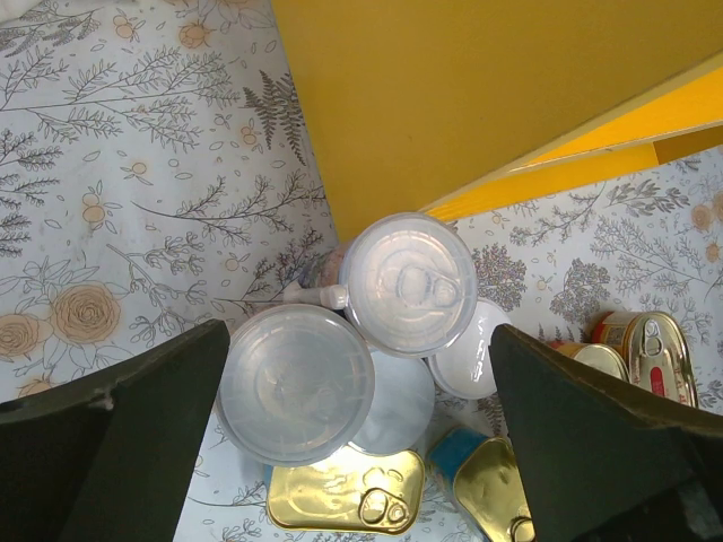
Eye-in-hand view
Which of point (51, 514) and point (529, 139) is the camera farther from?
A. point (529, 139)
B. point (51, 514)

A

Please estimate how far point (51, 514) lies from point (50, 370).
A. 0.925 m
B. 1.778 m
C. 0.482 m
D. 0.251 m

D

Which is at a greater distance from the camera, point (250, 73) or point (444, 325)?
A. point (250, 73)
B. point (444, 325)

A

